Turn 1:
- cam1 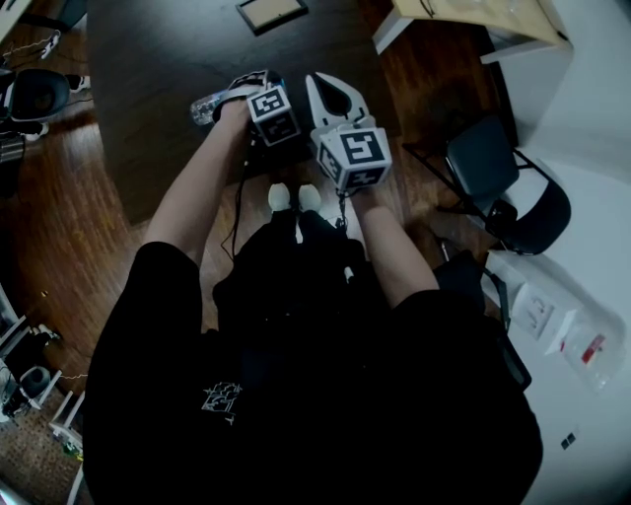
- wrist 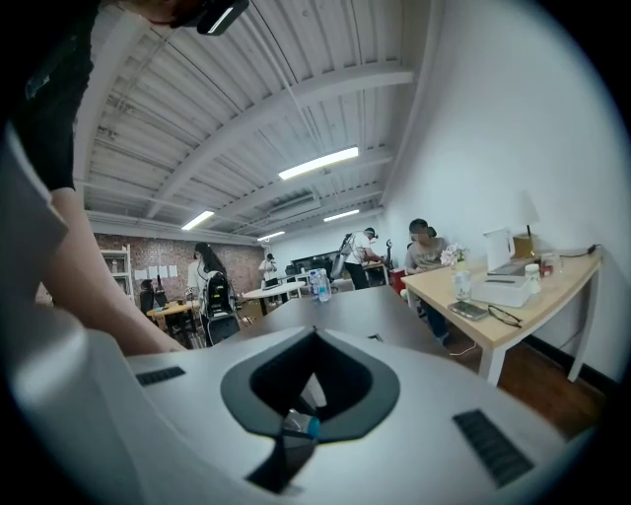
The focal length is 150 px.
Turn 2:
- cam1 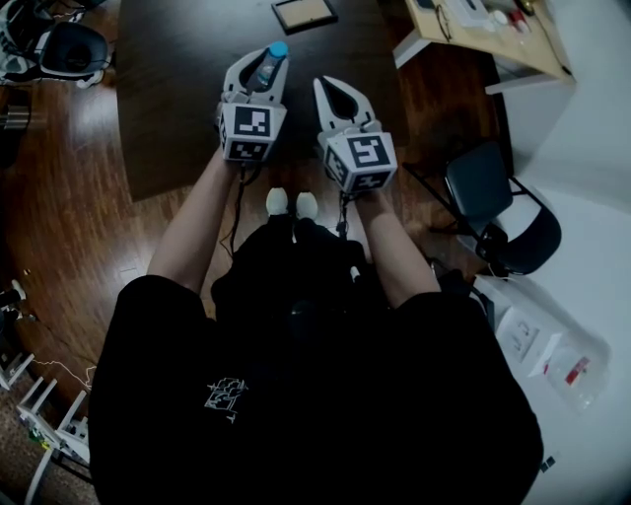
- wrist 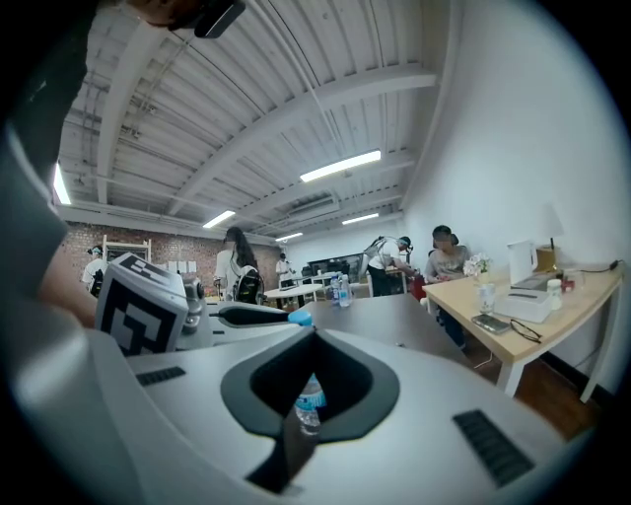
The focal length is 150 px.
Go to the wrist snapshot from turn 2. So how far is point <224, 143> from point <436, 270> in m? 3.51 metres.
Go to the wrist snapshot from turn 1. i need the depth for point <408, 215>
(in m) 3.06 metres.
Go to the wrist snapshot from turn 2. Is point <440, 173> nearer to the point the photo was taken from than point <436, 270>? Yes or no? No.
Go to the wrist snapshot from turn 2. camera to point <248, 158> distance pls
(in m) 2.27 metres.
